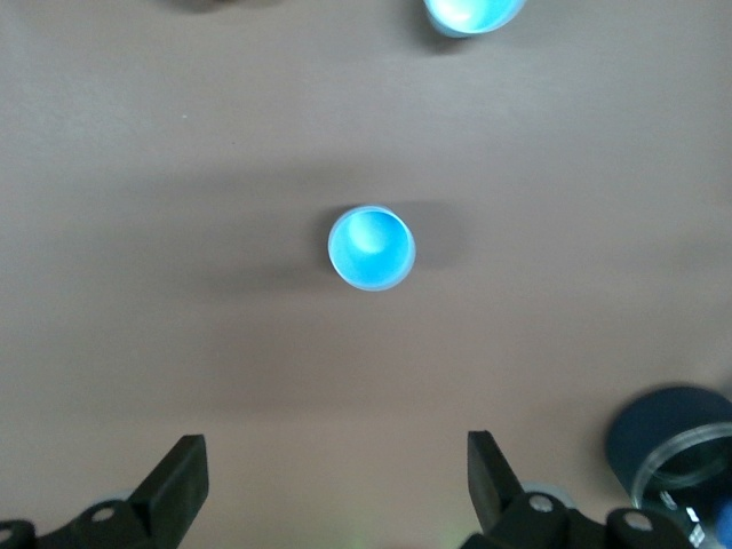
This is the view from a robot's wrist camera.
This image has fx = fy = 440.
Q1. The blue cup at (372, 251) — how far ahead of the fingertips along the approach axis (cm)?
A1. ~30 cm

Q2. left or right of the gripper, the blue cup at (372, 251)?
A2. right

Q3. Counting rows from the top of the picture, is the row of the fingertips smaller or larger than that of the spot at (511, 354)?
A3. larger

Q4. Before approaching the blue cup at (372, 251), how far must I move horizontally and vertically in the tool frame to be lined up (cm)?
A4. right 2 cm, then up 5 cm

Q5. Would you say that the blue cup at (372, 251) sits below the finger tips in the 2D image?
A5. no

